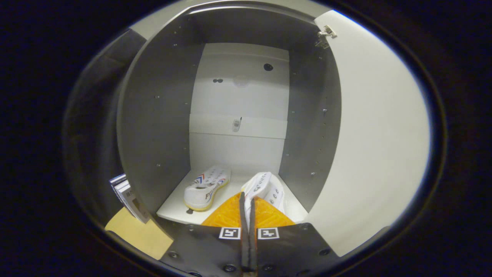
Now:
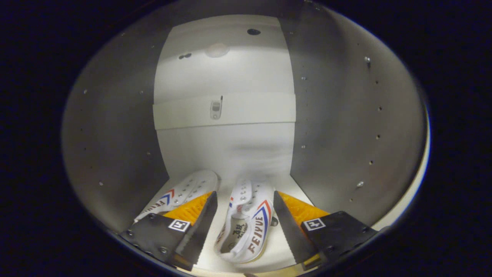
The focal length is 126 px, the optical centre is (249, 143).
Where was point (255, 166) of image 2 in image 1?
[255, 165]
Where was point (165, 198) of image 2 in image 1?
[199, 178]
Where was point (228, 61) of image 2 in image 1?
[248, 93]
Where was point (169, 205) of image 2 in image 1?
[202, 183]
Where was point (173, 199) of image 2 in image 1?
[205, 180]
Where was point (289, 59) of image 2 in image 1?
[288, 94]
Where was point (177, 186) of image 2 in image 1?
[205, 172]
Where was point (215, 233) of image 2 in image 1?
hidden
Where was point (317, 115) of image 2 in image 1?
[297, 136]
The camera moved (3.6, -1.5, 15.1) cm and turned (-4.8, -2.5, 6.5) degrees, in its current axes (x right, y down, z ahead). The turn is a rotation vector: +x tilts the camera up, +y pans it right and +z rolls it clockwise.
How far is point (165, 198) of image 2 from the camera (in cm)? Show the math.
Same point in image 1: (199, 178)
Lens distortion: too large to triangulate
Depth by eye ≈ 15.9 cm
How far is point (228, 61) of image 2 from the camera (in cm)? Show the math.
Same point in image 1: (248, 93)
Lens distortion: too large to triangulate
Depth by eye ≈ 22.3 cm
